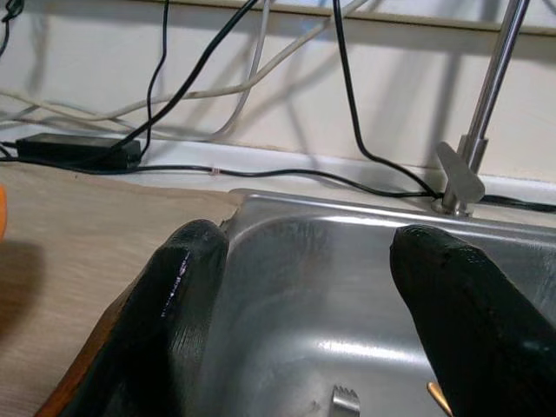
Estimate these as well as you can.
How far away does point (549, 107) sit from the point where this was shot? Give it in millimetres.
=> 410 millimetres
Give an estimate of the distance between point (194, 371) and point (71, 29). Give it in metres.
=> 0.510 metres
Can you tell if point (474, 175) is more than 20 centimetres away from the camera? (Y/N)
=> Y
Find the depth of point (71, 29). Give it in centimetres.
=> 43.9 centimetres
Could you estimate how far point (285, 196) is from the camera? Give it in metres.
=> 0.403 metres
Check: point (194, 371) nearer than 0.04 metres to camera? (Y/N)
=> N
